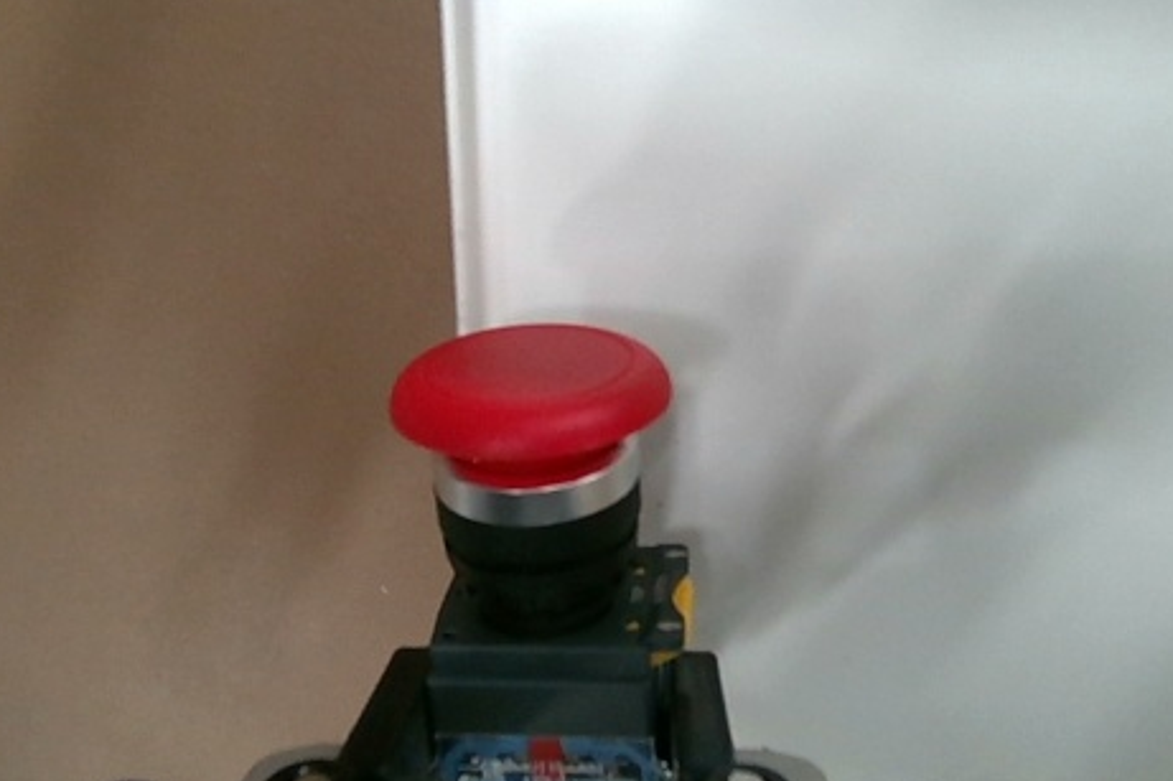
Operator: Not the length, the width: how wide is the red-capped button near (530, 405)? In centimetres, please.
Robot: Approx. 4.1 cm.
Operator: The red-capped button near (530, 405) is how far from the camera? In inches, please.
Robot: Approx. 5.4 in.
